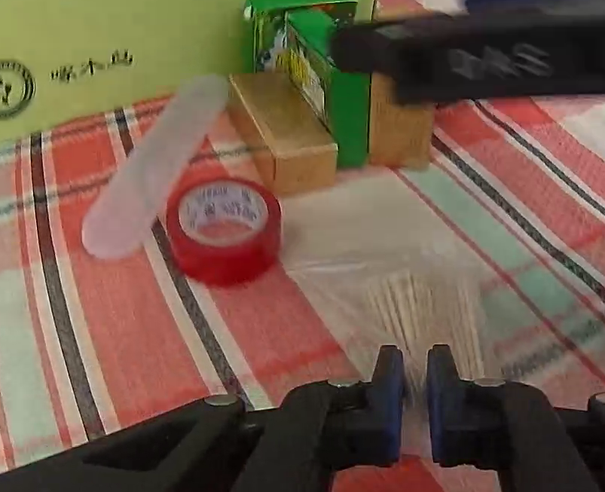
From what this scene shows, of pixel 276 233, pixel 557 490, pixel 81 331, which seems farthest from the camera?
pixel 276 233

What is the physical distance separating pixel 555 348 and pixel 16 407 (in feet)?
0.659

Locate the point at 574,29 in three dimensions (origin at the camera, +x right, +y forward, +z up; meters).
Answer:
(0.051, 0.093, 0.042)

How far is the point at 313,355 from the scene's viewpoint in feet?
0.644

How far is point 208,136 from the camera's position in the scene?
28.4 centimetres

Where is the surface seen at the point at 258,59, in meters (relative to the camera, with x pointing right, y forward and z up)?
(-0.026, 0.291, 0.100)

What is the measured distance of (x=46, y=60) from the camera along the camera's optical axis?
255 mm

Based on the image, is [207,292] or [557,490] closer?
[557,490]

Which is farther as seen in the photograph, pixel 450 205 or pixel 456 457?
pixel 450 205

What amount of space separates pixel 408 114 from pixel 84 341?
0.172 meters

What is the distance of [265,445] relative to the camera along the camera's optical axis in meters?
0.083

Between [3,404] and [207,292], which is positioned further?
[207,292]

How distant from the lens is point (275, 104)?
0.267 metres

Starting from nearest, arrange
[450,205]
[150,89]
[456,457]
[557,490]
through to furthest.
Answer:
[557,490], [456,457], [450,205], [150,89]

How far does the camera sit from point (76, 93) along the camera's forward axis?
0.910 ft

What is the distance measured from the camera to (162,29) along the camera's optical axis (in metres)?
0.276

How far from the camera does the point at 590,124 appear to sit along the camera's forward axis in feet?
1.035

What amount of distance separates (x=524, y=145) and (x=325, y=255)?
0.145 metres

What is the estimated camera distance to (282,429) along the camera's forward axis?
8.8 cm

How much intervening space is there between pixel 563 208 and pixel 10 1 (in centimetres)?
29.2

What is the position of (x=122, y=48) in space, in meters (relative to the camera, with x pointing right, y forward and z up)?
(-0.098, 0.273, 0.101)

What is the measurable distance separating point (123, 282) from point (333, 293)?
0.083 meters

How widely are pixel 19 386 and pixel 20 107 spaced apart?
156 mm
